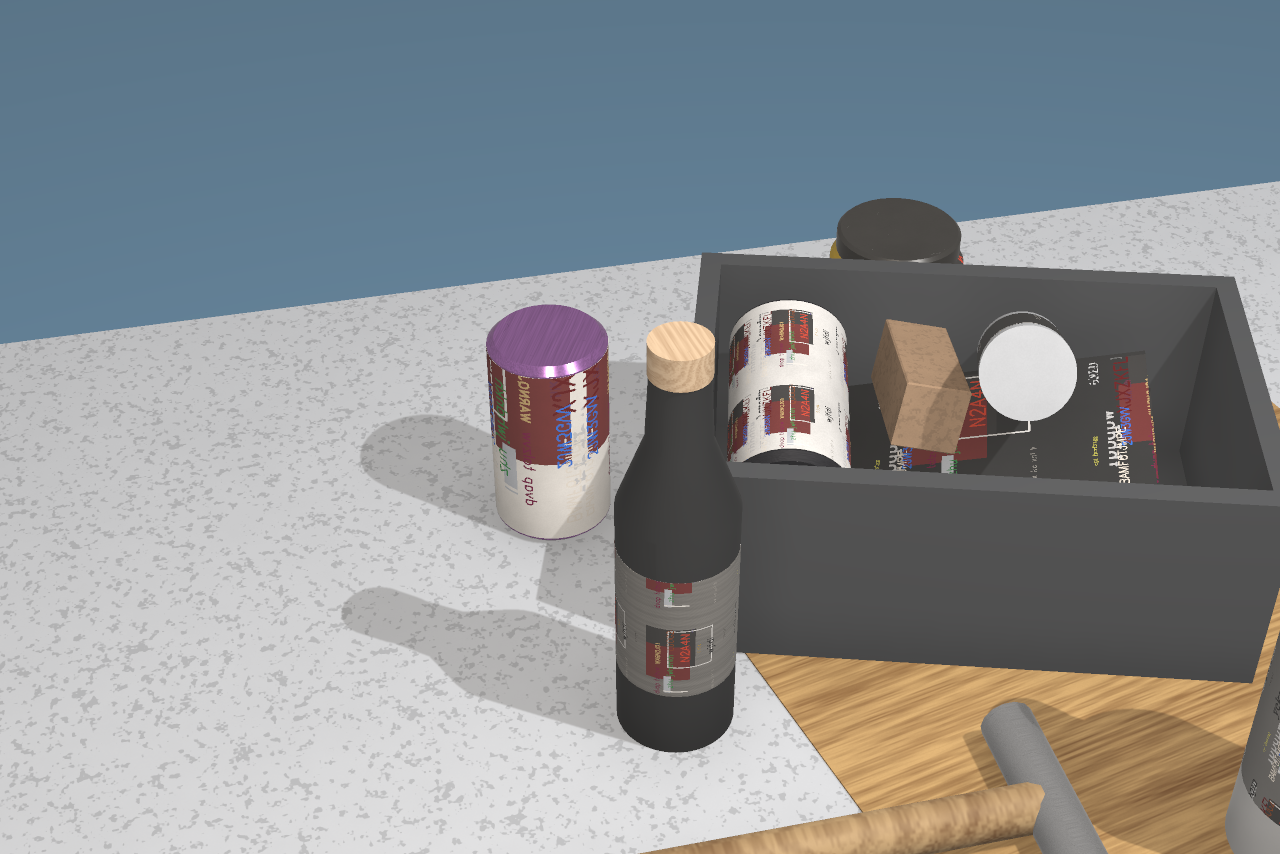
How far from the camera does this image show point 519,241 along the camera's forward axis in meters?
2.850

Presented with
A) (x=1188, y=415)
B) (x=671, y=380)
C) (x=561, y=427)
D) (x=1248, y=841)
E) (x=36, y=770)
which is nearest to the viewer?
(x=671, y=380)

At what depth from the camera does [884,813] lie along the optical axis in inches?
34.23

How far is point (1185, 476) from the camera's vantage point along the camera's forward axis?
1.096 m

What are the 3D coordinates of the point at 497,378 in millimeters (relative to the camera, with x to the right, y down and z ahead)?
(-76, -26, 999)

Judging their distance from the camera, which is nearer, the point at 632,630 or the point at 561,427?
the point at 632,630

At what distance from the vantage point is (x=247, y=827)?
897 millimetres

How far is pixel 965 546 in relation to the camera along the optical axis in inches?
36.56

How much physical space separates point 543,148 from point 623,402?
196.8 centimetres

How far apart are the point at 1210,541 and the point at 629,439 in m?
0.362

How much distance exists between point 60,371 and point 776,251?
1.584 feet

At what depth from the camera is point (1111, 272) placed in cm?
105.6

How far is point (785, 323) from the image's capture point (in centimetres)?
102.6

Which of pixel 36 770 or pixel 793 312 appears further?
pixel 793 312

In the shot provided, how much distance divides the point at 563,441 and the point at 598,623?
10.0 centimetres

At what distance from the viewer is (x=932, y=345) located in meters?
1.006

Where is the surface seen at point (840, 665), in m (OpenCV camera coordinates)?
(0.105, 0.125, 0.980)
